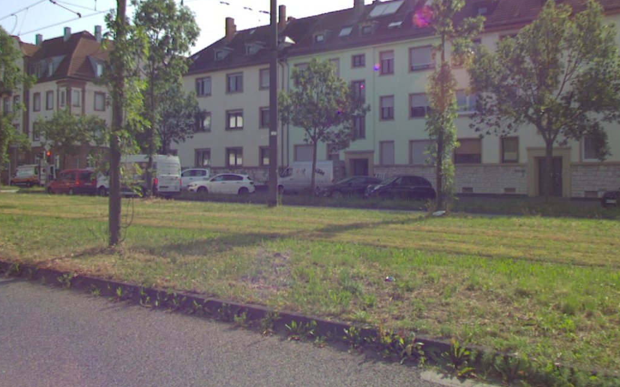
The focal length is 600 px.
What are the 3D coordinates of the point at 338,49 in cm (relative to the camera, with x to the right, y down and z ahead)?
(212, -1048, 4420)

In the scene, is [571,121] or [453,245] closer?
[453,245]

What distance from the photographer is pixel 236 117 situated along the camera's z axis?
166 ft

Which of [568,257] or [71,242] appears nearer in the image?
[568,257]

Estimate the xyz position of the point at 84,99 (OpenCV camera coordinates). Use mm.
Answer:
(-25658, -10416, 66793)

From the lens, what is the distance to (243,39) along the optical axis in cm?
5576

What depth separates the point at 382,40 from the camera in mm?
42338

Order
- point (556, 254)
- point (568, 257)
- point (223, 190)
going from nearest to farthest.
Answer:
1. point (568, 257)
2. point (556, 254)
3. point (223, 190)

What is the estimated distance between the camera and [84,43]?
237 ft

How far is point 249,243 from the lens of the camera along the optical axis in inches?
403

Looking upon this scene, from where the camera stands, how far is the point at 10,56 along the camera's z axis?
32406 mm

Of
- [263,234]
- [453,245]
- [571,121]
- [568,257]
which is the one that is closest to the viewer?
[568,257]

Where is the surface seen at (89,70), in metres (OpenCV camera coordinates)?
(-25.75, -13.91, 68.14)

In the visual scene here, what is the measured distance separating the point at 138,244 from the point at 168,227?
464 centimetres

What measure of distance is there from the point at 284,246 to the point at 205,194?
91.9 ft

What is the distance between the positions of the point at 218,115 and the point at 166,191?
19.3 metres

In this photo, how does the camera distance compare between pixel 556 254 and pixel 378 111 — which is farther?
pixel 378 111

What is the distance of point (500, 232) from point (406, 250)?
14.5 feet

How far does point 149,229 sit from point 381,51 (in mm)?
31494

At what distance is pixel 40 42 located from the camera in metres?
77.3

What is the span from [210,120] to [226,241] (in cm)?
4250

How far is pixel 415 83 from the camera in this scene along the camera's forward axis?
40544 millimetres

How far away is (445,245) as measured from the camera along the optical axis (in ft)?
33.8
